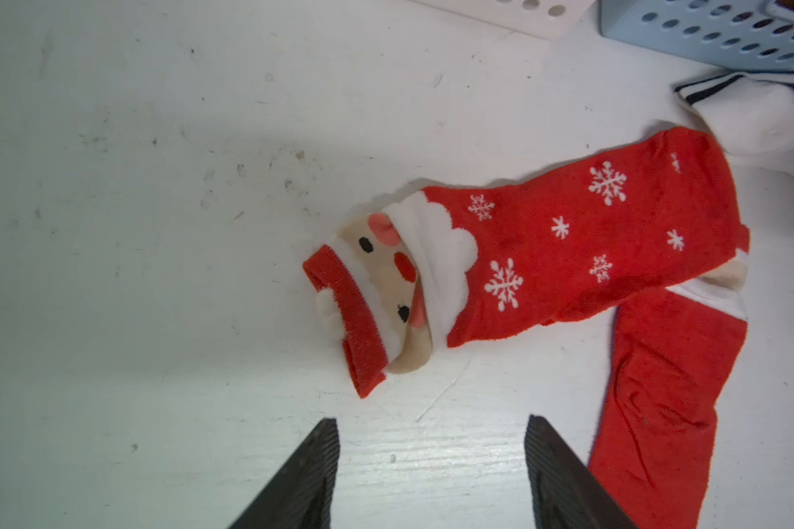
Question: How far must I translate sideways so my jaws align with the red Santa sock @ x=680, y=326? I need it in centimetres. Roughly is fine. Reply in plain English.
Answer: 15 cm right to line up with the red Santa sock @ x=680, y=326.

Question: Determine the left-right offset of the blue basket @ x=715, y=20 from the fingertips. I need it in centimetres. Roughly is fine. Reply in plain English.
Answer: Should be 15 cm right.

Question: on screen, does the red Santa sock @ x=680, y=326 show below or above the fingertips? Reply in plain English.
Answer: The red Santa sock @ x=680, y=326 appears above the fingertips in the 2D image.

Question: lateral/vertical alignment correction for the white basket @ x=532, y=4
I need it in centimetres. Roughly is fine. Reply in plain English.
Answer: You'd go 5 cm right and 12 cm up.

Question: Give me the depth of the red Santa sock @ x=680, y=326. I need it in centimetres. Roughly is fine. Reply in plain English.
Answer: I'd say 19 cm.

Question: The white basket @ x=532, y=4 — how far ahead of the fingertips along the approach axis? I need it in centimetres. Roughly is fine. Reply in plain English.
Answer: 14 cm in the pointing direction.

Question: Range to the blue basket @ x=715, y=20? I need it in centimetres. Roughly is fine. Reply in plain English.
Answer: Close to 17 cm.

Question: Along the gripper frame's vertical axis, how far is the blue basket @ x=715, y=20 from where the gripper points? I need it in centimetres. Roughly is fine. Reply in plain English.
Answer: For the arm to point straight at the blue basket @ x=715, y=20, its up/down shift in the gripper frame is 12 cm up.

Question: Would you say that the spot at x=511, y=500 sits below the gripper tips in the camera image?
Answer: Yes.

